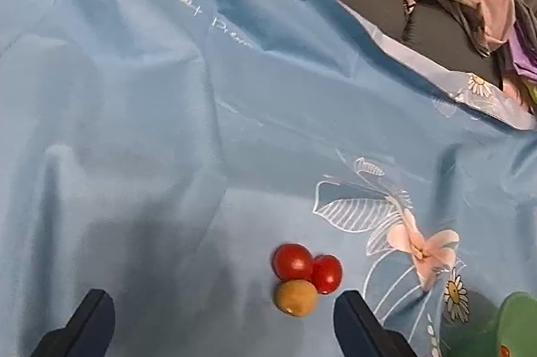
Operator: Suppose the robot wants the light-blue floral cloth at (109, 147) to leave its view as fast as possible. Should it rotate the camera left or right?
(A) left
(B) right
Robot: B
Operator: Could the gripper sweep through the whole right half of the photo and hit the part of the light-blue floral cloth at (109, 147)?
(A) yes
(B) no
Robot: B
